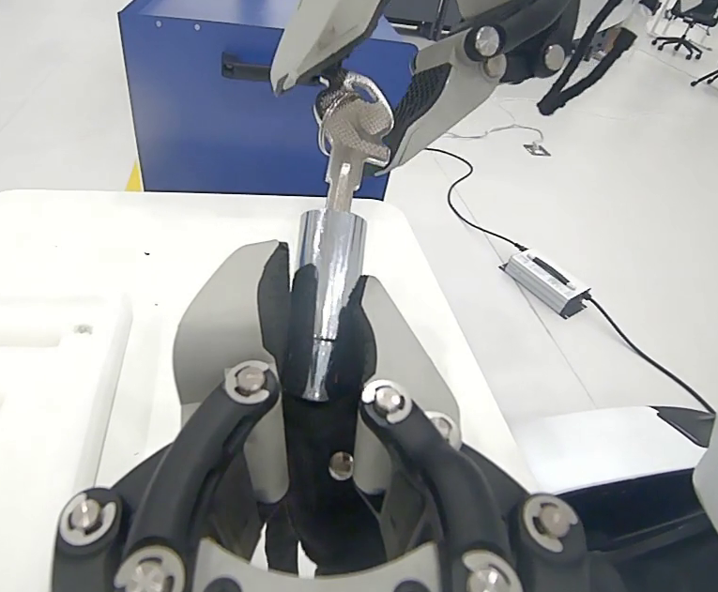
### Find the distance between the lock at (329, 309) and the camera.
That's 10.9 centimeters.

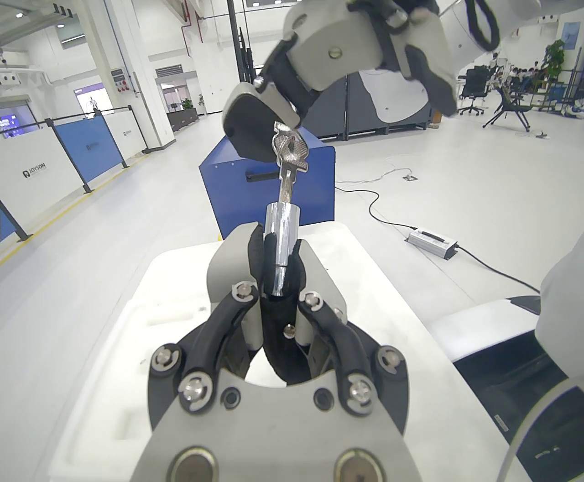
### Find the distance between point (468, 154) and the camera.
That's 271.9 centimeters.

